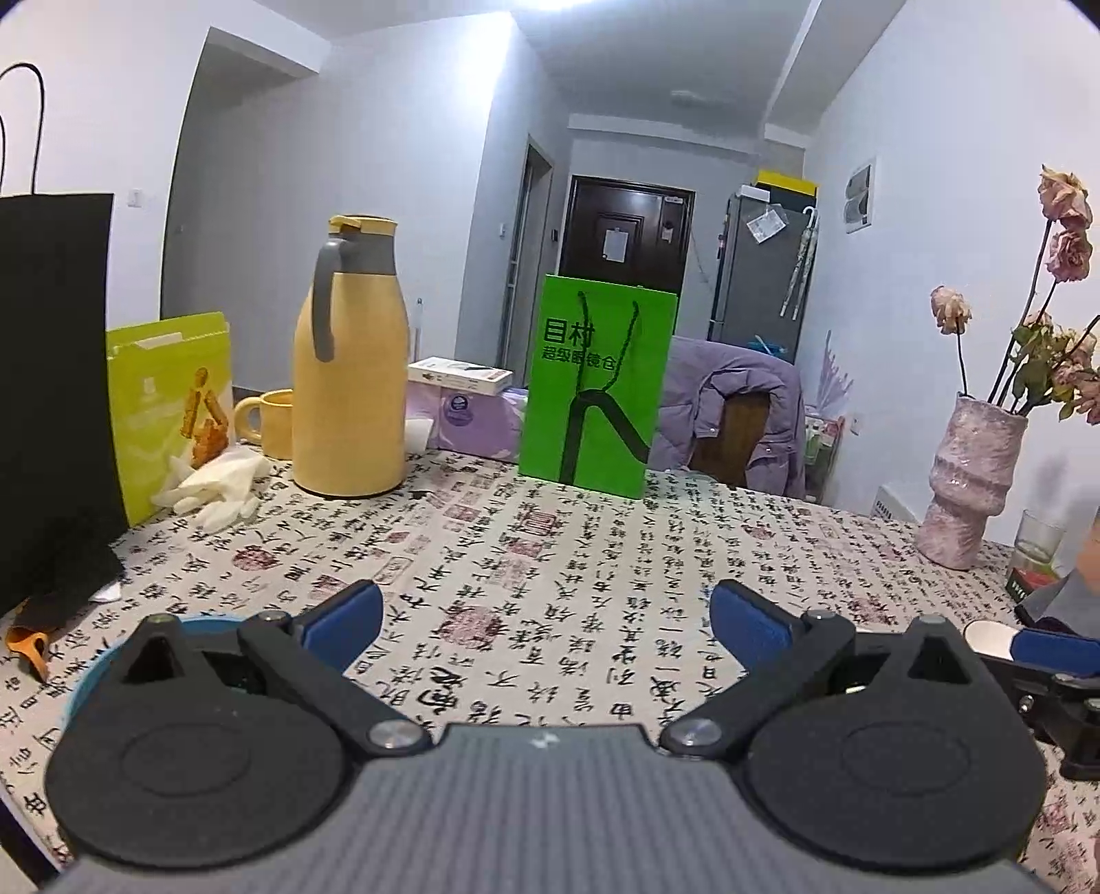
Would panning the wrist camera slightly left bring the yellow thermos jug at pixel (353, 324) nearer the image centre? yes
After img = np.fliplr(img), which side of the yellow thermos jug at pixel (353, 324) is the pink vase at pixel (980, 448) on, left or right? left
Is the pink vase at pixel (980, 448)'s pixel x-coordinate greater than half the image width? yes
